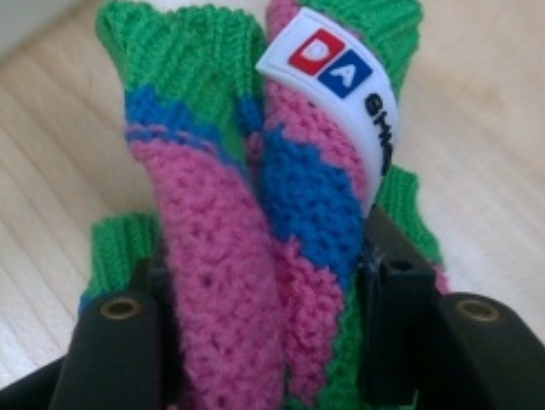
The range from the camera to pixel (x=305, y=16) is 9.0 cm.
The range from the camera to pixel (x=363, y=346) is 7.8 cm.
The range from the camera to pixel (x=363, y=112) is 8.8 cm.
